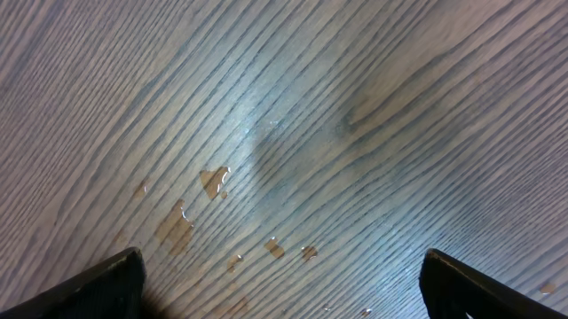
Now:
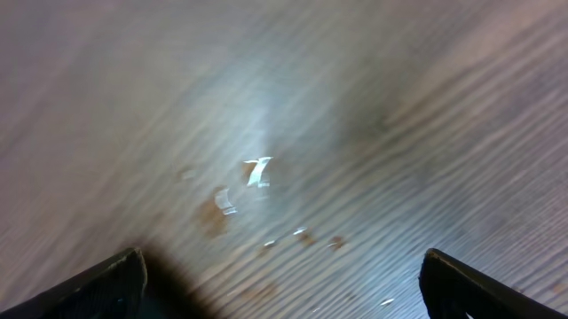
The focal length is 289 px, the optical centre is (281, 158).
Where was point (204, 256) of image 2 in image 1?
[171, 273]
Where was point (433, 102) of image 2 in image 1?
[403, 95]
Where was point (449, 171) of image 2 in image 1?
[425, 170]
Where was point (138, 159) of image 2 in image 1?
[93, 175]
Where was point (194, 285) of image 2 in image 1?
[165, 303]
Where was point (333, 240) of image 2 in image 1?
[304, 251]
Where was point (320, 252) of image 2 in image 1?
[292, 264]
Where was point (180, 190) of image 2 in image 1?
[140, 206]
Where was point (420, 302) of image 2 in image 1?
[403, 309]
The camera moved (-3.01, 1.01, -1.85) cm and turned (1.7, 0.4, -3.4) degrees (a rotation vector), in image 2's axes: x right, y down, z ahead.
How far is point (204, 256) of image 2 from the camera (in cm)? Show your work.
Match in image 1: (171, 273)
Lens distortion: small
With the camera's turn undone = (171, 273) rotated by (-1.7, -0.4, 3.4) degrees = (160, 276)
Parallax in x = 160 - 204 = -44 px
Pixels from centre = 160 - 281 = -121 px
Depth = (focal length · move right - pixels from centre · move ahead) / parallax = (289 · (-3.01) - (-121) · (-1.85)) / (-44) = (-869.89 - 223.85) / (-44) = -1093.74 / (-44) = 24.9 cm
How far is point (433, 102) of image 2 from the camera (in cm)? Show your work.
Match in image 1: (403, 95)
Lens distortion: small
With the camera's turn undone = (403, 95) rotated by (-1.7, -0.4, 3.4) degrees = (403, 111)
Parallax in x = 403 - 433 = -30 px
Pixels from centre = 403 - 281 = 122 px
Depth = (focal length · move right - pixels from centre · move ahead) / parallax = (289 · (-3.01) - 122 · (-1.85)) / (-30) = (-869.89 - (-225.7)) / (-30) = -644.19 / (-30) = 21.5 cm
